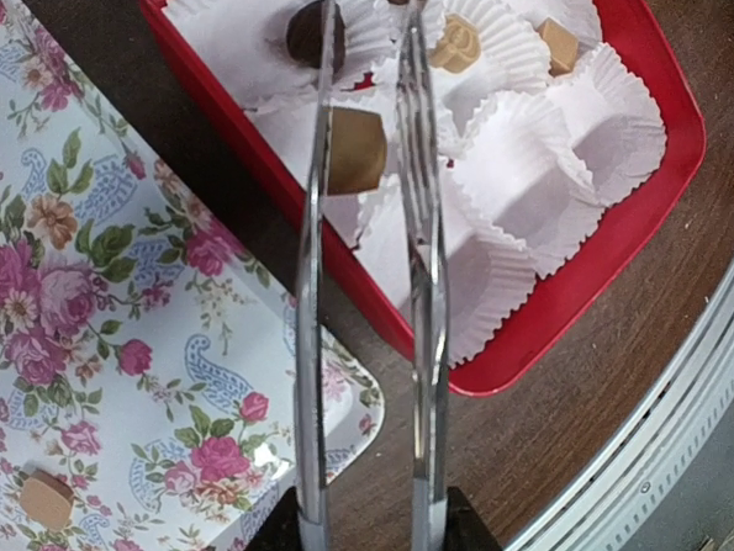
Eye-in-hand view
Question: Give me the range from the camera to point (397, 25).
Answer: approximately 5.6 in

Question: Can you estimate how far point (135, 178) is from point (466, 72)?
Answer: approximately 5.5 in

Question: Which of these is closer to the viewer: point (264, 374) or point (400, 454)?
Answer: point (264, 374)

